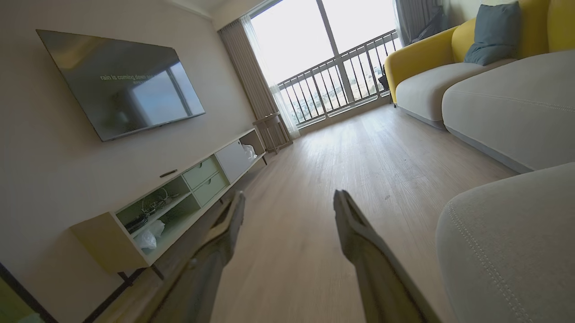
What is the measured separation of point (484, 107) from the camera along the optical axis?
905mm

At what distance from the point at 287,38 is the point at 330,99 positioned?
112.0 centimetres

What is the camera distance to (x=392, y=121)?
2266 millimetres

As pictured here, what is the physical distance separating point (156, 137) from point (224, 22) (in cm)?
238.1

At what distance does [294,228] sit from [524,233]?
984 millimetres

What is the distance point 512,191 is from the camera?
0.364m

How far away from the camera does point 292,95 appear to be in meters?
3.629

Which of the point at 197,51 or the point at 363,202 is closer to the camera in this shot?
the point at 363,202

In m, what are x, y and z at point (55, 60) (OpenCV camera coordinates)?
(-1.349, -0.593, 1.223)

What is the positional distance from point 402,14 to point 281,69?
1.778 meters

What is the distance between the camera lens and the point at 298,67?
3.448m

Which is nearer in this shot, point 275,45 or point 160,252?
point 160,252

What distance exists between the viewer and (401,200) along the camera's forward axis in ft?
3.420

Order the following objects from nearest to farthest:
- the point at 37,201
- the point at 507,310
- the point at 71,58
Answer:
the point at 507,310 < the point at 37,201 < the point at 71,58

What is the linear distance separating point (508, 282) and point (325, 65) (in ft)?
11.448

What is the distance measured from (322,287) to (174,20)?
307.7 cm

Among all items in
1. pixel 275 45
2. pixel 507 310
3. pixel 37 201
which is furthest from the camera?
pixel 275 45

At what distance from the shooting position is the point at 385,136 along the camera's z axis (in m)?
1.941

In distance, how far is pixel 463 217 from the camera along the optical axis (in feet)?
1.286

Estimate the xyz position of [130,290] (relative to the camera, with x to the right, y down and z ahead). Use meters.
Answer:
(-0.935, 0.767, 1.294)

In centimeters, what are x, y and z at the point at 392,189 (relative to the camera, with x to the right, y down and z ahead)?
(54.4, 14.4, 115.3)

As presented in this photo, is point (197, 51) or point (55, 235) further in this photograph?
point (197, 51)

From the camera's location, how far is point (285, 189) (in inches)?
70.29
